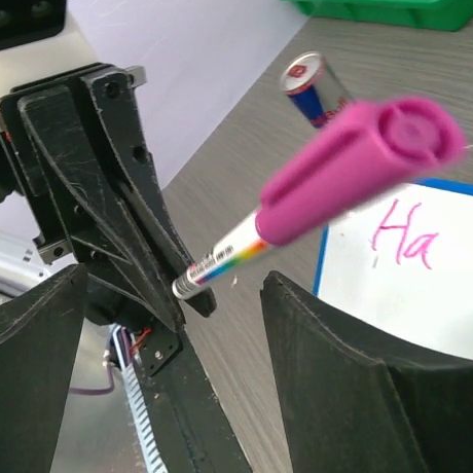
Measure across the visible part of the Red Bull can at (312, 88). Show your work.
True span ≈ 5.0 cm
Edge pixels: (294, 103), (333, 72)
Apparent span = sqrt((333 - 294)^2 + (103 - 72)^2) = 50 px
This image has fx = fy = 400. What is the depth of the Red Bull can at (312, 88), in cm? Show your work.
Depth = focal length * true span / apparent span = 400 * 5.0 / 50 = 40.0 cm
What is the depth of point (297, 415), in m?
0.102
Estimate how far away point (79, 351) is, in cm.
72.3
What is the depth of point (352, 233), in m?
0.312
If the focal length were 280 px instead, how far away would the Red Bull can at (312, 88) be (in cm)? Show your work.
Depth = focal length * true span / apparent span = 280 * 5.0 / 50 = 28.0 cm
